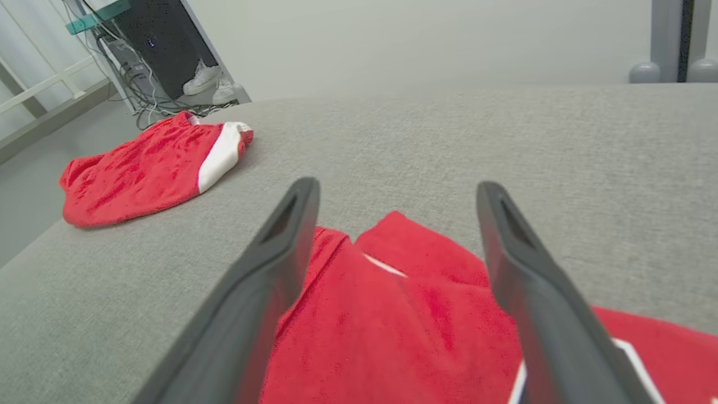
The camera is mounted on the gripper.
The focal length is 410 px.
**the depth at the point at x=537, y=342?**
It's 7 centimetres away.

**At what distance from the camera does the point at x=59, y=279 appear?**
Around 38 centimetres.

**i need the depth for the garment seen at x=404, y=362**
Approximately 14 centimetres.

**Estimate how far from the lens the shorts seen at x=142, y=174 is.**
I'd say 46 centimetres.

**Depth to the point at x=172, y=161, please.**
Roughly 44 centimetres.

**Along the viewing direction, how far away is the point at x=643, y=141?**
Maybe 23 centimetres.

